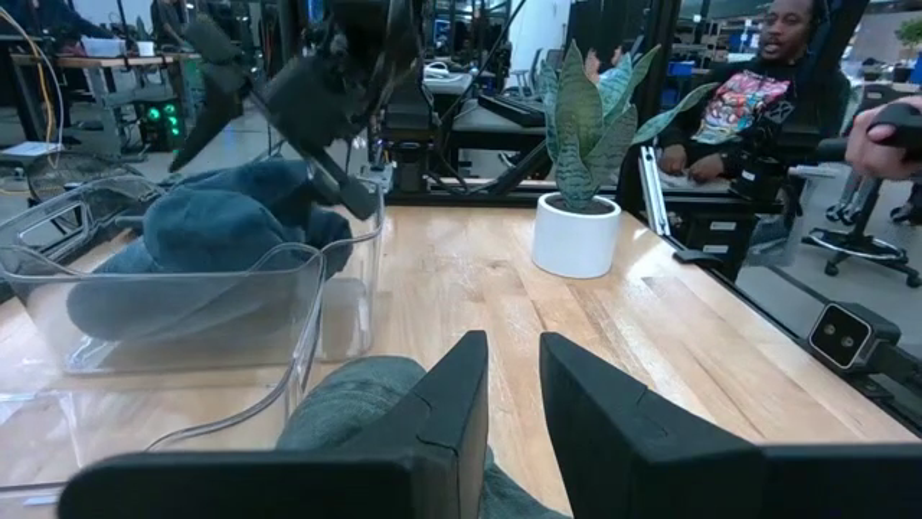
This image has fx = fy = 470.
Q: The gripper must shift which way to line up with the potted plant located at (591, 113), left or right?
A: Right.
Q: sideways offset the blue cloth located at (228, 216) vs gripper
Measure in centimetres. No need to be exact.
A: Left 18 cm.
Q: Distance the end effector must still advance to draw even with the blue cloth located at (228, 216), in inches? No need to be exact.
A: ~9 in.
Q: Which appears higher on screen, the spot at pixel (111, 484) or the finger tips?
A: The finger tips.
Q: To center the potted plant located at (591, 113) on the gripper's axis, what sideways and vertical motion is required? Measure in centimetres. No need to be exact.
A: Right 12 cm, up 4 cm.
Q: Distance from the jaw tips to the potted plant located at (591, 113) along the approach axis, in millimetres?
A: ~397 mm.
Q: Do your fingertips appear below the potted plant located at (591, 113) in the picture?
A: Yes.
